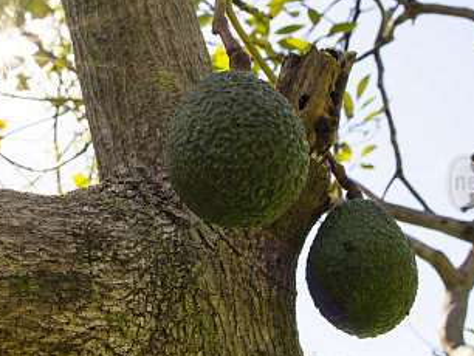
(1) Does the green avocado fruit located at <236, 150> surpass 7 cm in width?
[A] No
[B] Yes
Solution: [B] Yes
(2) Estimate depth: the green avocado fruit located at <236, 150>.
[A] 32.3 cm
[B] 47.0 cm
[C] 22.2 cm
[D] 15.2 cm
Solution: [B] 47.0 cm
